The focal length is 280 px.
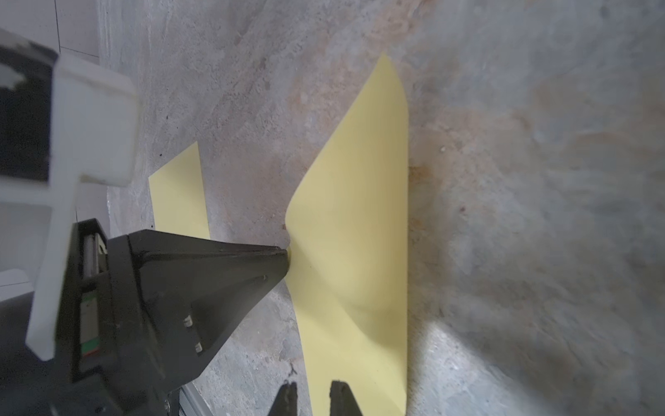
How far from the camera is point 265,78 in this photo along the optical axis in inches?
7.22

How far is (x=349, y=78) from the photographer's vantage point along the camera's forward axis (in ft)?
0.465

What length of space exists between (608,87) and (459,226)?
2.07 inches

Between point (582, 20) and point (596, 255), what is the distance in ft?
0.205

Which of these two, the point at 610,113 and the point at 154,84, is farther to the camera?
the point at 154,84

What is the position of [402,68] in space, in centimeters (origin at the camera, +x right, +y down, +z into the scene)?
(2.8, -5.3, 12.4)

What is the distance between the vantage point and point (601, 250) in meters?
0.086

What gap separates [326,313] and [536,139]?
11.8 centimetres

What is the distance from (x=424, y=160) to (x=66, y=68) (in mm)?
122

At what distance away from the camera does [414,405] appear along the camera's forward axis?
0.123m

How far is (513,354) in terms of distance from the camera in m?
0.099

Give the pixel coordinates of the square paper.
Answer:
(357, 230)

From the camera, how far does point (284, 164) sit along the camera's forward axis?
0.574 ft

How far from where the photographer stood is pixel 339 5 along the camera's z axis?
144mm

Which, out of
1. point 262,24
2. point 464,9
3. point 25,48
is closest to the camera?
point 25,48

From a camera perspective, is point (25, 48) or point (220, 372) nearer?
point (25, 48)

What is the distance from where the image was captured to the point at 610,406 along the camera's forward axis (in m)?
0.084

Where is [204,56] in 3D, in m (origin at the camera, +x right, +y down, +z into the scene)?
(-0.107, -0.115, 0.234)
